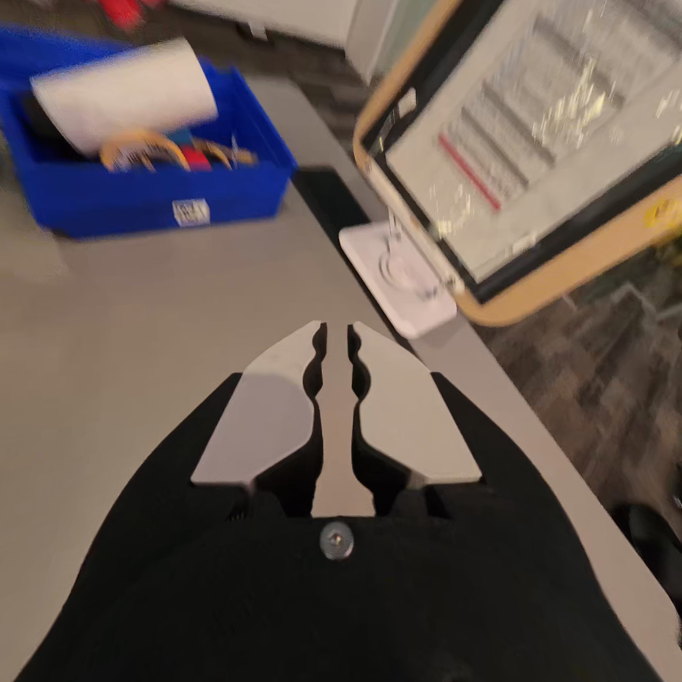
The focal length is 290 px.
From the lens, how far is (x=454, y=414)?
3.15 inches

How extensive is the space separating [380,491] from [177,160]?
494 mm

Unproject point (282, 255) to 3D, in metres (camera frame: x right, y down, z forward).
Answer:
(-0.091, -0.135, 0.449)

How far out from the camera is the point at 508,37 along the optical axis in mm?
287

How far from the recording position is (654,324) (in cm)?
272.2

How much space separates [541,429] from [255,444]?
57.3cm

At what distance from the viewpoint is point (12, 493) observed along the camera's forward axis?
0.234 m

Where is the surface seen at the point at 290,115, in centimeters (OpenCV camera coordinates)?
(-11.1, -49.2, 62.4)

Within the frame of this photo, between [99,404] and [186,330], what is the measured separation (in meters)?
0.111

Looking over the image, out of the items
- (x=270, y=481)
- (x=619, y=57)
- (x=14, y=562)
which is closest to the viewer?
(x=270, y=481)

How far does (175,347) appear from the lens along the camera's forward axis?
1.083 feet

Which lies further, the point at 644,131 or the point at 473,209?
the point at 473,209

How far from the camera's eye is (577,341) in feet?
6.747

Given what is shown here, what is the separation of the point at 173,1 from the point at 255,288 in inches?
118.95

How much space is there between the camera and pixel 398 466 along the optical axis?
66 mm

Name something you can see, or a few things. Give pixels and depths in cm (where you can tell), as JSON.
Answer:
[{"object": "wood-framed sign board", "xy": [517, 166], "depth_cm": 30.3}, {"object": "white roll", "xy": [122, 103], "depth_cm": 34.8}, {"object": "grey table", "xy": [147, 313], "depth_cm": 33.5}, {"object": "yellow tape ring", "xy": [144, 147]}, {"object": "blue bin", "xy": [147, 199], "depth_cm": 33.1}]

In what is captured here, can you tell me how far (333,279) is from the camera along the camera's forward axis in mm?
467
